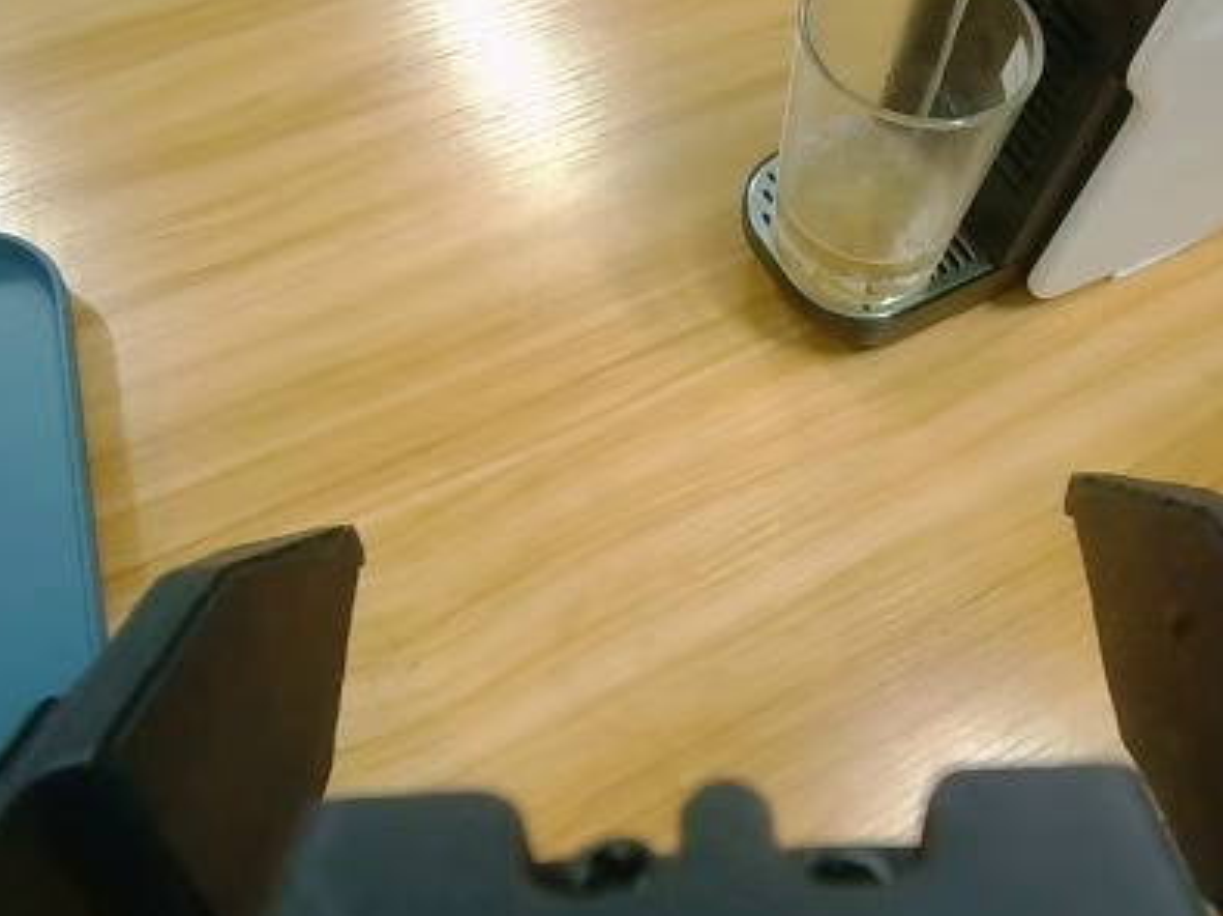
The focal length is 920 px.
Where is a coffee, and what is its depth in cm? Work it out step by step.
Position in the image: (883, 190)
Edges: (787, 191), (944, 243)
Size in pixels = √((944 − 787)² + (243 − 191)²) = 165 px
True size ≈ 5.5 cm
Distance = focal length × true size / size in pixels = 920 × 5.5 / 165 = 30.7 cm
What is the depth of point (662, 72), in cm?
39.7
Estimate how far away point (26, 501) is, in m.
0.30
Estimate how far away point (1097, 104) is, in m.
0.28
